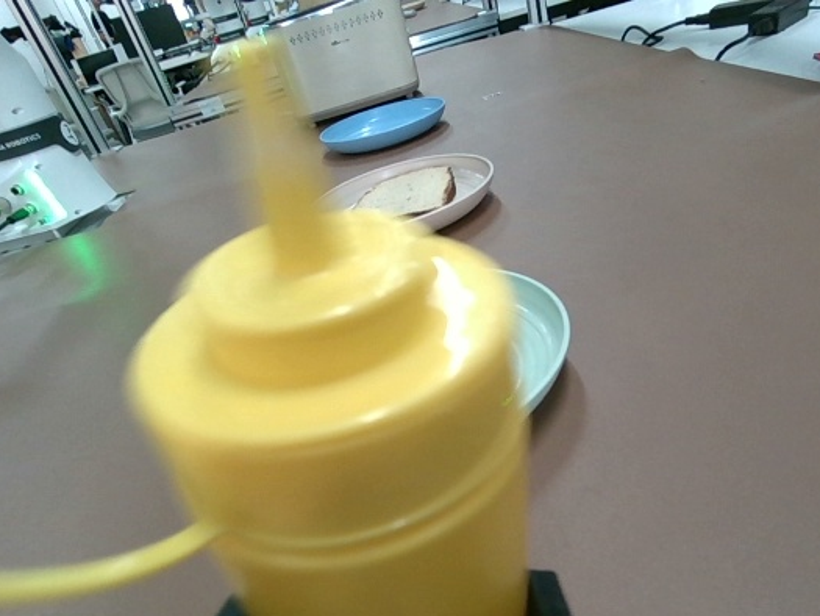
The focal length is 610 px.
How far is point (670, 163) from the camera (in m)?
0.560
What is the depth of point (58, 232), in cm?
92.8
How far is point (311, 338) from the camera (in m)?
0.081
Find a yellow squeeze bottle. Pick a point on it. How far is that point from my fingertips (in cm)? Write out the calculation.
Where the fingertips would meet: pixel (407, 598), depth ≈ 16.4 cm
Yellow squeeze bottle: pixel (324, 397), depth ≈ 8.2 cm
Ahead = object depth − fingertip depth = 8.2 − 16.4 = -8.2 cm
Right of the fingertips ≈ -0.6 cm
Down from the fingertips ≈ -5.7 cm
Distance = √(ahead² + right² + down²) = √((-8.2)² + (-0.6)² + (-5.7)²) = 10.0 cm
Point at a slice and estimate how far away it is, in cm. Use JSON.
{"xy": [420, 191], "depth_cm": 61.0}
